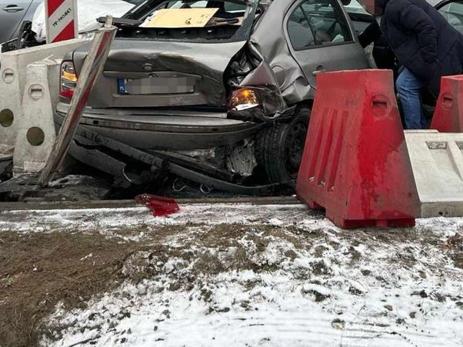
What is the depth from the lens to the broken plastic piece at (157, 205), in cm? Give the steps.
Opposite edges: (136, 201), (180, 208)
Real span parallel to the image plane: about 29.1 cm
Span in pixels = sqrt((180 - 136)^2 + (208 - 201)^2) = 45 px
Focal length: about 720 px
Distance from the camera = focal length * real span / span in pixels = 720 * 29.1 / 45 = 465.6 cm
